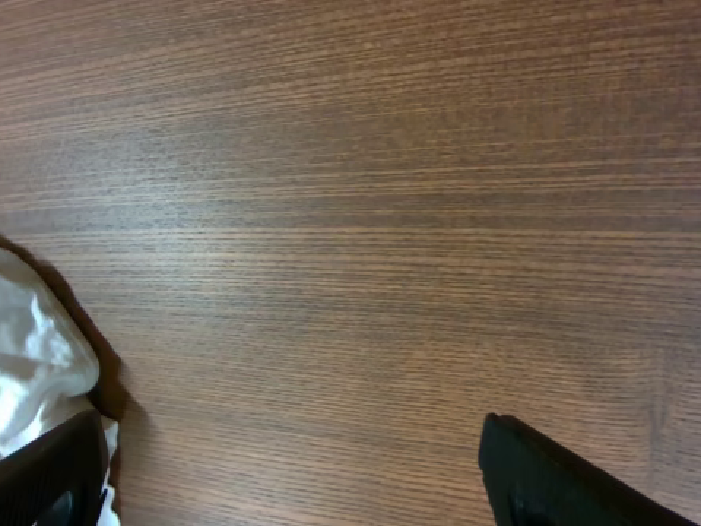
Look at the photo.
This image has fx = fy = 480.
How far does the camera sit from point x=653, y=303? ~18.9 cm
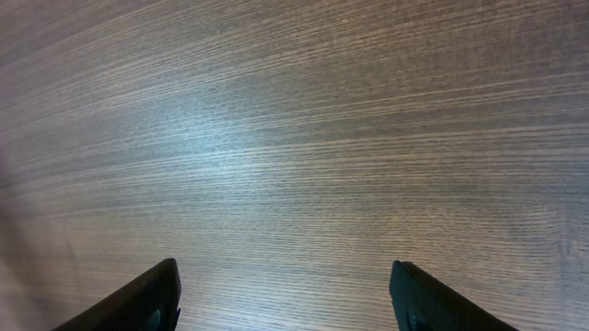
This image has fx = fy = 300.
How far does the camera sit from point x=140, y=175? ~27.9 cm
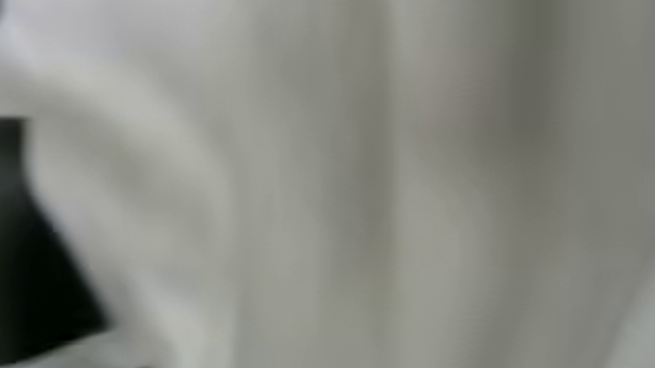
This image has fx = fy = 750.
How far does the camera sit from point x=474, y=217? ~9.8 cm
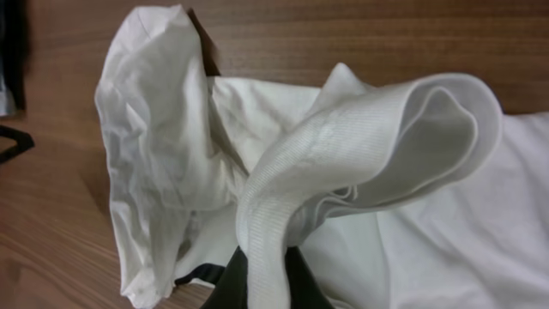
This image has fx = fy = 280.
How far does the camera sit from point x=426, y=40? ~20.5 cm
